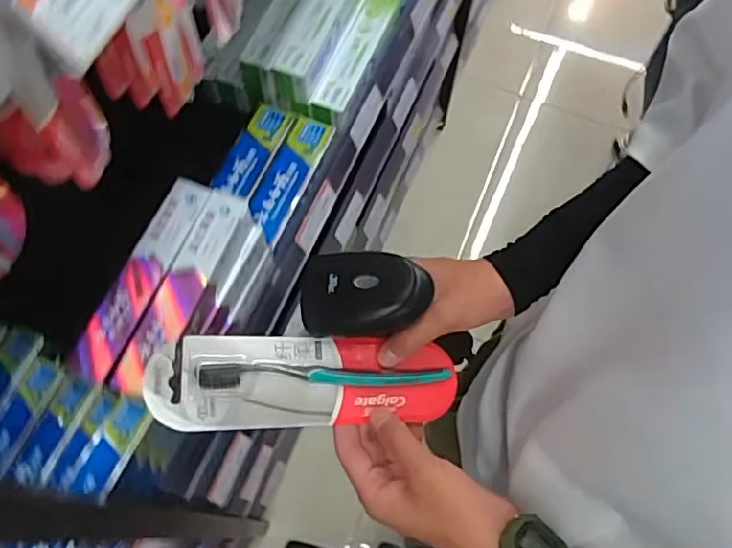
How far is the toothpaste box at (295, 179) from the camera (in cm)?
75.1
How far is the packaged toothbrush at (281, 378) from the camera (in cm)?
42.5
